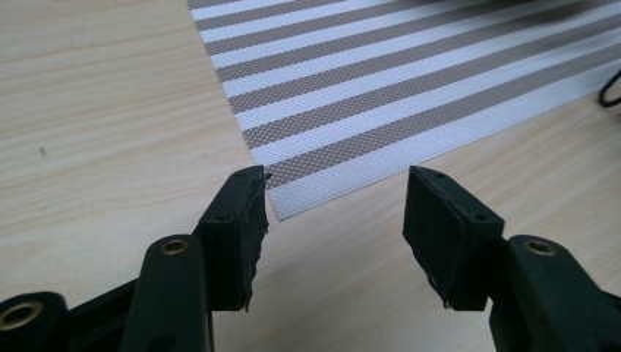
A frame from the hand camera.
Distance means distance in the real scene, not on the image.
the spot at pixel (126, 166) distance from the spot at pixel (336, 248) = 9.7 cm
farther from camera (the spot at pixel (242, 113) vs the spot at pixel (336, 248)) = the spot at pixel (242, 113)
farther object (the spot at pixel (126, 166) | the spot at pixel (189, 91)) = the spot at pixel (189, 91)
